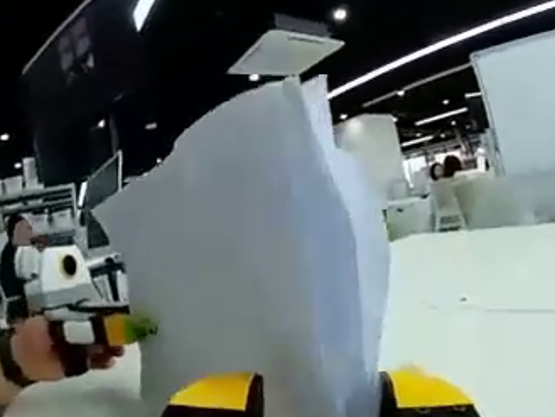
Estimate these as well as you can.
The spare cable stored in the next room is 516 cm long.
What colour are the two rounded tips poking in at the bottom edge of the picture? The two tips at the bottom are yellow.
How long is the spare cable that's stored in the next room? 516 cm
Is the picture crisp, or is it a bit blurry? A bit blurry
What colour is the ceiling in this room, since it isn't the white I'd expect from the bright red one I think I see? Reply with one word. Black
Distance of the spot at 522,301 from the lens? Report lengths in mm. 362
